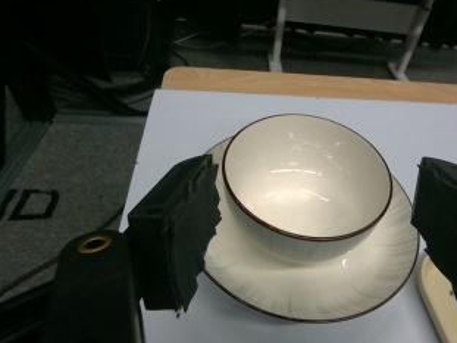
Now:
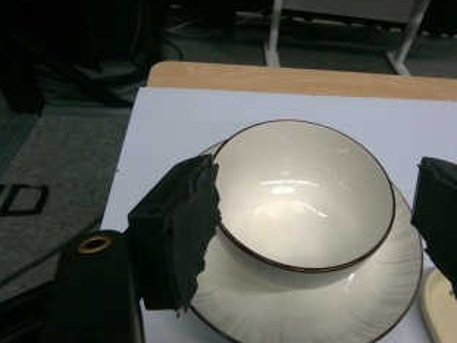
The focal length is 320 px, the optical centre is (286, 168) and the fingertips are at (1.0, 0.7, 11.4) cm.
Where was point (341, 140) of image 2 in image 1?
[343, 132]
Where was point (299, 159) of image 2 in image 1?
[304, 151]
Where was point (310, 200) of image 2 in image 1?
[315, 188]
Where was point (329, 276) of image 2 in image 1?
[333, 245]
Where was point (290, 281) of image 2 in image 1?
[298, 252]
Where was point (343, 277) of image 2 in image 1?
[345, 251]
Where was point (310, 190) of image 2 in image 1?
[315, 179]
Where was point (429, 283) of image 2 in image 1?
[425, 265]
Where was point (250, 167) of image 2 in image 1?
[260, 157]
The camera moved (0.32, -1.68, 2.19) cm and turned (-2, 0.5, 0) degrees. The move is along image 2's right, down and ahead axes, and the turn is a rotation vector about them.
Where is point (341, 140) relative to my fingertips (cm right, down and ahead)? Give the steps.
Same point in image 1: (343, 132)
Lens distortion: small
With the camera's turn undone = (343, 132) rotated by (2, -0.5, 0) degrees = (340, 121)
Parallax in y = 121 - 140 = -19 px
Pixels from centre = 121 - 168 = -47 px
Depth = (focal length * move down - pixels from centre * move ahead) / parallax = (320 * (-1.68) - (-47) * 2.19) / (-19) = (-537.6 - (-102.93)) / (-19) = -434.67 / (-19) = 22.9 cm
Right of the camera = (x - centre x) * depth / focal length = (341 - 286) * 22.9 / 320 = 3.9 cm
Down from the camera = (y - centre y) * depth / focal length = (140 - 168) * 22.9 / 320 = -2.0 cm
From the fingertips = (right, down, depth) - fingertips = (3.9, -2.0, 22.9) - (1.0, 0.7, 11.4) = (2.9, -2.7, 11.5) cm
Would closing now pinch that exact spot? no
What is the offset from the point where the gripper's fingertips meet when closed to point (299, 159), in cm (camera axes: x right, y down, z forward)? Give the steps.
Same point in image 1: (304, 151)
Lens distortion: small
With the camera's turn undone = (304, 151) rotated by (2, -0.5, 0) degrees = (301, 140)
Parallax in y = 140 - 159 = -19 px
Pixels from centre = 140 - 168 = -28 px
Depth = (focal length * move down - pixels from centre * move ahead) / parallax = (320 * (-1.68) - (-28) * 2.19) / (-19) = (-537.6 - (-61.32)) / (-19) = -476.28 / (-19) = 25.1 cm
Right of the camera = (x - centre x) * depth / focal length = (299 - 286) * 25.1 / 320 = 1.0 cm
Down from the camera = (y - centre y) * depth / focal length = (159 - 168) * 25.1 / 320 = -0.7 cm
From the fingertips = (right, down, depth) - fingertips = (1.0, -0.7, 25.1) - (1.0, 0.7, 11.4) = (0.0, -1.4, 13.7) cm
Would closing now pinch that exact spot? no
